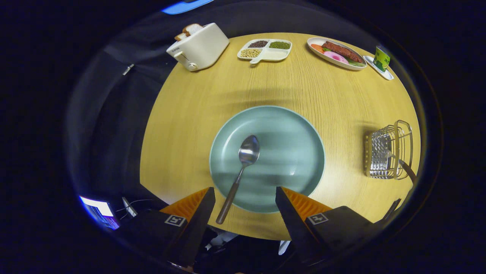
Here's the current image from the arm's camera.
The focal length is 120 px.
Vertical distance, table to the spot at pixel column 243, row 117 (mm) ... 25
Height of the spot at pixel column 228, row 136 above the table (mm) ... 16
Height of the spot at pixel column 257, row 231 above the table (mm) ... 0
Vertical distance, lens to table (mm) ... 232
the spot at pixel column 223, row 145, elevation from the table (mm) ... 16
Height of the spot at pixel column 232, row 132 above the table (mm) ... 16
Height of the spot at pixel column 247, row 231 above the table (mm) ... 0
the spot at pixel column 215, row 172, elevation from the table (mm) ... 22
